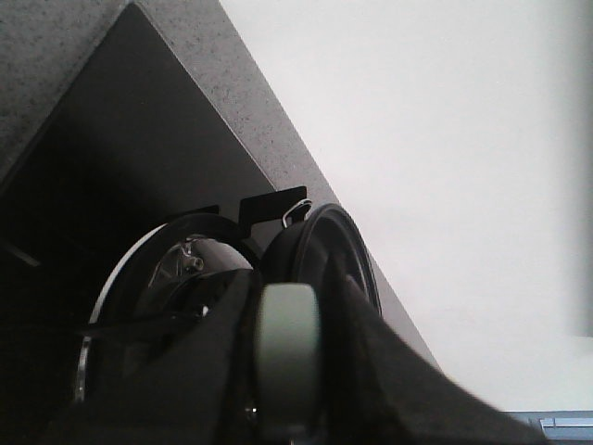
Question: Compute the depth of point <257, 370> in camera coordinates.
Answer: Relative to the camera, point <257, 370> sits at a depth of 3.7in.

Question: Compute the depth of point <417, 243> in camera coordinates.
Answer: Relative to the camera, point <417, 243> sits at a depth of 23.5in.

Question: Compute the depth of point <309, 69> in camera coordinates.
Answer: Relative to the camera, point <309, 69> sits at a depth of 16.0in.

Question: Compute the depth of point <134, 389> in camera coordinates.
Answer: Relative to the camera, point <134, 389> sits at a depth of 2.6in.

